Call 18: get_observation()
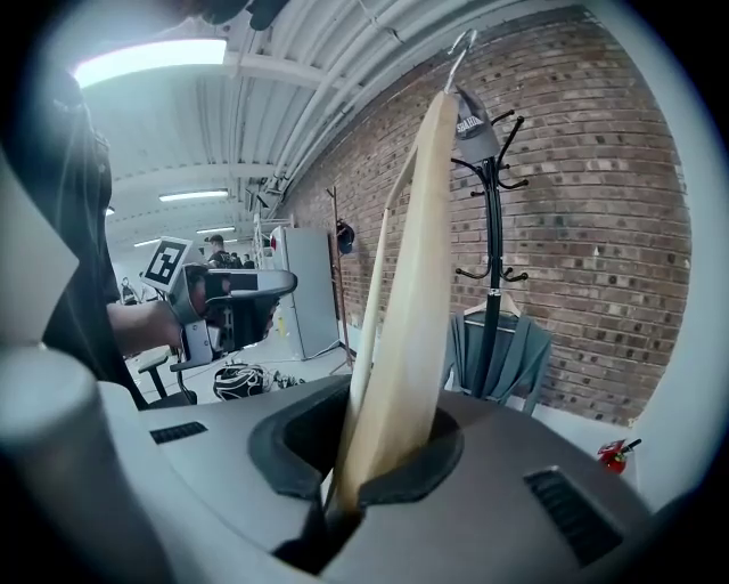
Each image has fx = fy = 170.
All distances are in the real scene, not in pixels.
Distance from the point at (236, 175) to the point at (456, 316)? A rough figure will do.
about 3.4 meters

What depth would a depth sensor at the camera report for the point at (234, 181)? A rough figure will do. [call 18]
about 2.5 meters

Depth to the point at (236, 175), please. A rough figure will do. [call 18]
about 2.1 meters

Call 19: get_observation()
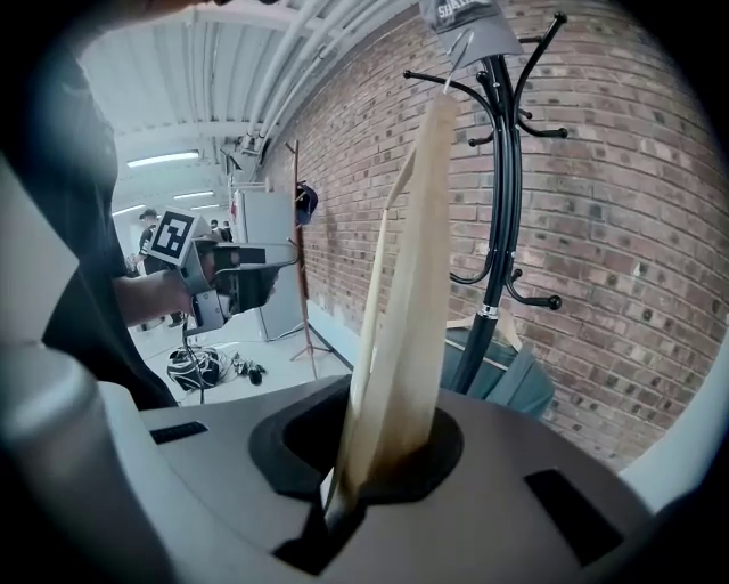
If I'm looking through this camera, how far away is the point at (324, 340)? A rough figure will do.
about 1.7 meters

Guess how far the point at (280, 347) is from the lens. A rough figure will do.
about 1.6 meters

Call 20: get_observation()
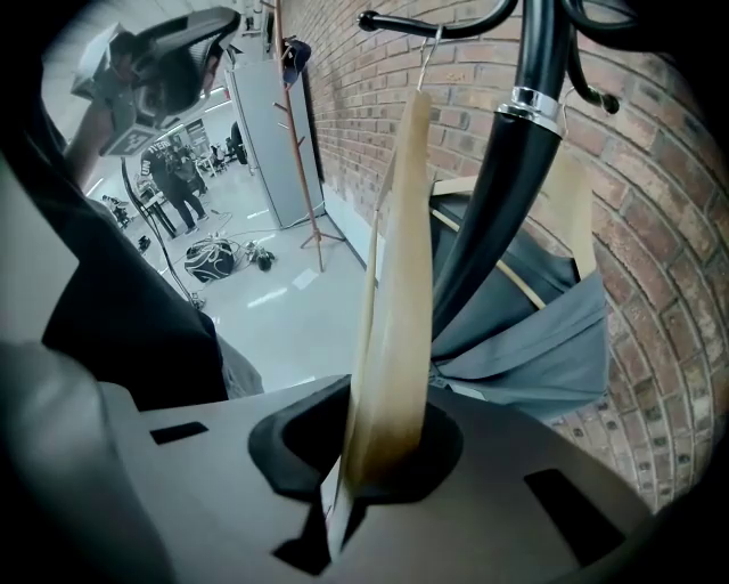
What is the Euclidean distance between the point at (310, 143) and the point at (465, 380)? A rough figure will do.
about 1.9 meters

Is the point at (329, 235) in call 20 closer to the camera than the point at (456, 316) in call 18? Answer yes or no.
no

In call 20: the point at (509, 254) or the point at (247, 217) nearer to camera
the point at (509, 254)

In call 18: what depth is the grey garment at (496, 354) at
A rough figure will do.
about 0.6 meters

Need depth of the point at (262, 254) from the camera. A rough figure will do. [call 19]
about 0.2 meters

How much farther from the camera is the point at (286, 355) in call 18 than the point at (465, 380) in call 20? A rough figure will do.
1.7 meters

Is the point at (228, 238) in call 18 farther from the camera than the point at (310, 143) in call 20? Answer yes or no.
yes

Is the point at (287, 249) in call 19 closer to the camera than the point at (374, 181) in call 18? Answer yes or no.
yes

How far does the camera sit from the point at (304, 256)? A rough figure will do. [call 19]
about 1.8 meters

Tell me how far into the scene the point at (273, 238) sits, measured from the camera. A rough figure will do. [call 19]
about 1.5 meters

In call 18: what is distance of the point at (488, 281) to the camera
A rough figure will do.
about 0.8 meters

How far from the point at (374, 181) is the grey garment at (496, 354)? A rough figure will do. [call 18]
about 1.4 meters

